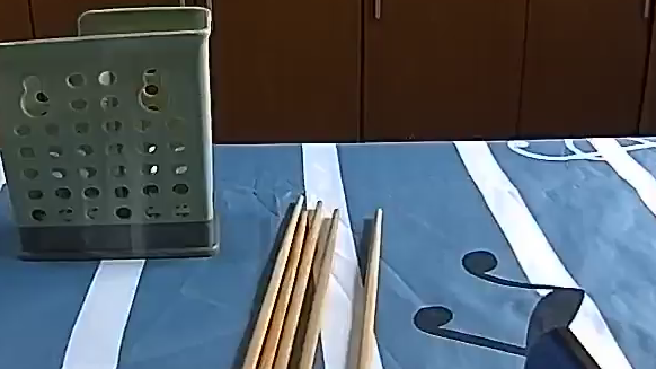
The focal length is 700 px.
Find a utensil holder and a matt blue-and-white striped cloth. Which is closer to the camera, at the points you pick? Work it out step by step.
Utensil holder: at (111, 148), depth ≈ 40.8 cm
Matt blue-and-white striped cloth: at (635, 312), depth ≈ 34.9 cm
Comparison: 34.9 < 40.8
Answer: matt blue-and-white striped cloth
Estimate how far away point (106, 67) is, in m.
0.38
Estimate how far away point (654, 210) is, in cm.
45.9
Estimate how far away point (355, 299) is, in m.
0.39
